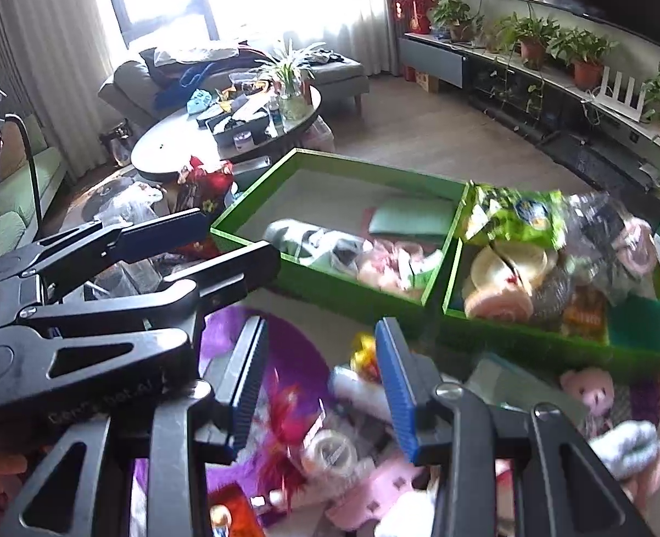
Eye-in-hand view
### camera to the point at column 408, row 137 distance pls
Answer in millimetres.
1674

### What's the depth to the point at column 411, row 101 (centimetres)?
199.7

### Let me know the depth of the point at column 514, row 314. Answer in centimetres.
26.9

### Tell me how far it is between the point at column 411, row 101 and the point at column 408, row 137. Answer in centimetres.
52.5

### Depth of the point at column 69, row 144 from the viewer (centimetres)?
185.9

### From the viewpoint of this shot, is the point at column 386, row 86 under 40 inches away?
no

